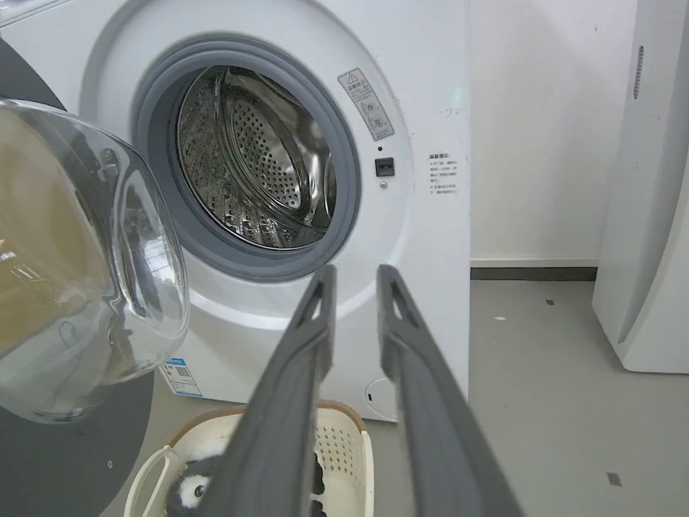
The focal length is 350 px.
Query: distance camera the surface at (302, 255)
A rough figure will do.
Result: 53 cm.
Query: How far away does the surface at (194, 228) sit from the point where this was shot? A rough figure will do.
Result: 58 cm.
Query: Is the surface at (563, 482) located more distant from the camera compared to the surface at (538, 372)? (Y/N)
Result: N.
